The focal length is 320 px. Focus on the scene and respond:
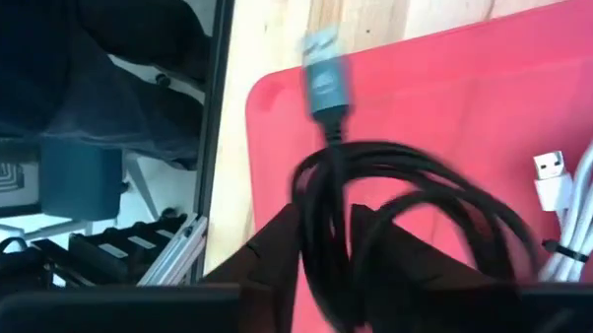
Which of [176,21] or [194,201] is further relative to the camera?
[176,21]

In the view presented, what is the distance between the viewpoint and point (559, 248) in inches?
6.18

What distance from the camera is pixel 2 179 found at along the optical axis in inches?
46.03

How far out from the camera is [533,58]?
164mm

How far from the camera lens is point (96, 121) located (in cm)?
66.8

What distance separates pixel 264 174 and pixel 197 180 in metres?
0.12

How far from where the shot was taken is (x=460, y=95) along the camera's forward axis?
0.607ft

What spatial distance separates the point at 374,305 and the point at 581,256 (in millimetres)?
140

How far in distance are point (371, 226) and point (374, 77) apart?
12.7 cm

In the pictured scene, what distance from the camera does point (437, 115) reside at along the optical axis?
0.630 ft

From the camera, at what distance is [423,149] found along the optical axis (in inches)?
7.77

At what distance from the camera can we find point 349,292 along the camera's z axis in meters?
0.10

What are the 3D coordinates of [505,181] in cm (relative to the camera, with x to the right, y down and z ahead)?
(11.7, 0.9, 17.6)

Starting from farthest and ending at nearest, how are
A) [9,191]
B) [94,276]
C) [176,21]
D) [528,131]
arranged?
[9,191]
[176,21]
[94,276]
[528,131]

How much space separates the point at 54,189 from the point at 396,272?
1532mm

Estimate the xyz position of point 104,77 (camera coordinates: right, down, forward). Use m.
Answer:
(-0.386, -0.180, 0.648)

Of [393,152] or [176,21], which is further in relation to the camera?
[176,21]

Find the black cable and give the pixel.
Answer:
(410, 203)
